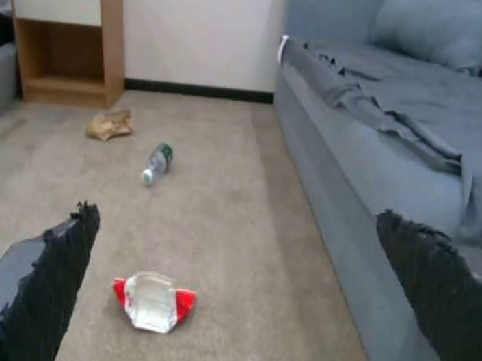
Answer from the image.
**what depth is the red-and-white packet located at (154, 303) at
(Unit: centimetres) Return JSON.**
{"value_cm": 61.3}

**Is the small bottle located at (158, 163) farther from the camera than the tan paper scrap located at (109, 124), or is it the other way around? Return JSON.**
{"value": "tan paper scrap"}

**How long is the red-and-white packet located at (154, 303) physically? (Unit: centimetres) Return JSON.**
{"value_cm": 14.5}

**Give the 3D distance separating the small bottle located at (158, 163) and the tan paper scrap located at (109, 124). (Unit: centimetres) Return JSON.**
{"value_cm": 35.1}

